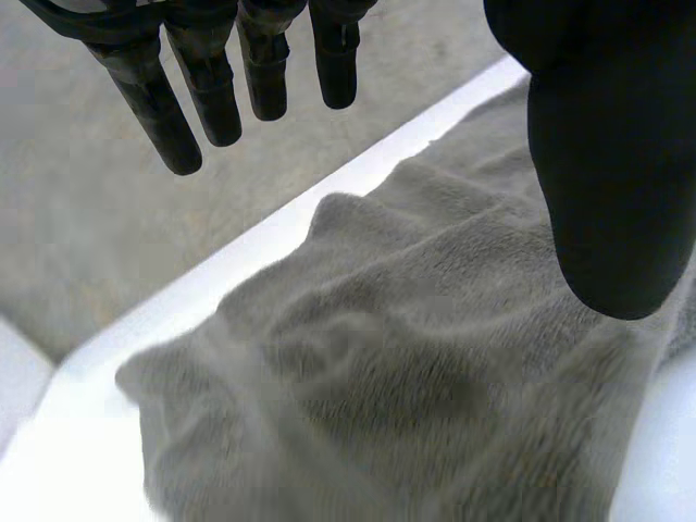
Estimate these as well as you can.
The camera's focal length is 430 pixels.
[INFO] the spot at pixel (61,139) z-depth: 22 inches
[INFO] depth to the spot at pixel (463,77): 30 inches
[INFO] estimated depth of the spot at pixel (74,212): 23 inches
